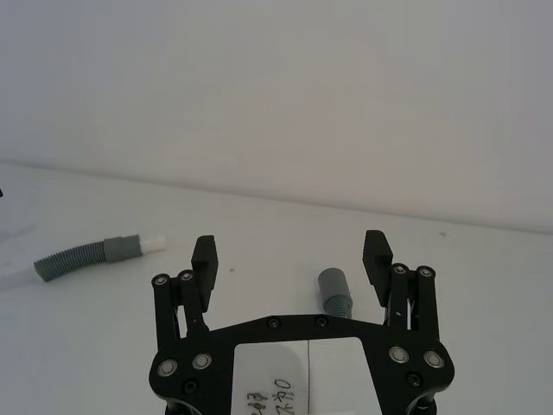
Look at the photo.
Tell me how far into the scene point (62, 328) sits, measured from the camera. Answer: It's 12 inches away.
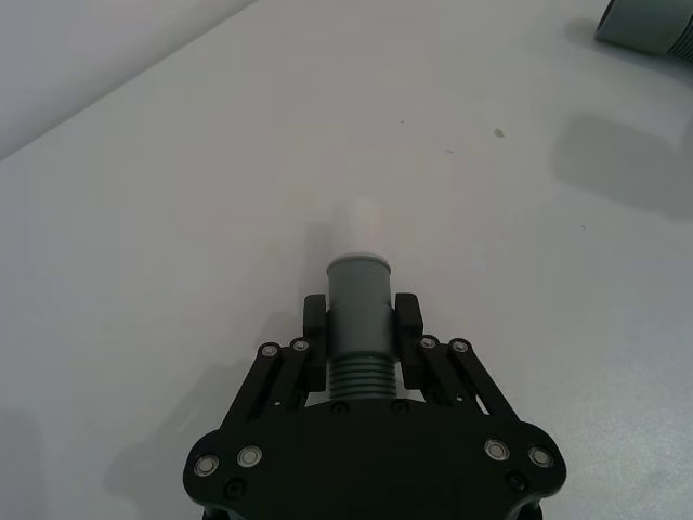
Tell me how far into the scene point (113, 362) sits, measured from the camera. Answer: It's 6 inches away.
